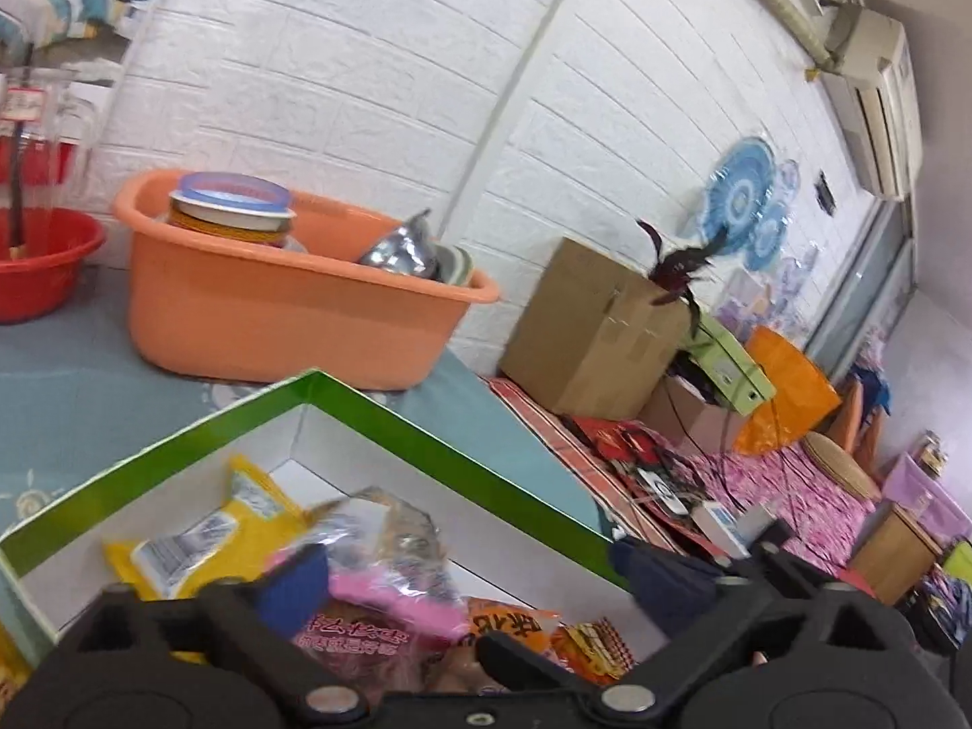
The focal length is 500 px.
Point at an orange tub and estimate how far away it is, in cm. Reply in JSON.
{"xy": [219, 308], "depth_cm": 29.1}
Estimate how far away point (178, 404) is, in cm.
29.9
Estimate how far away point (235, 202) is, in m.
0.320
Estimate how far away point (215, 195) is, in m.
0.318
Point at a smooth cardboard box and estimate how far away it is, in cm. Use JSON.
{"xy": [589, 348], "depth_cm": 71.6}
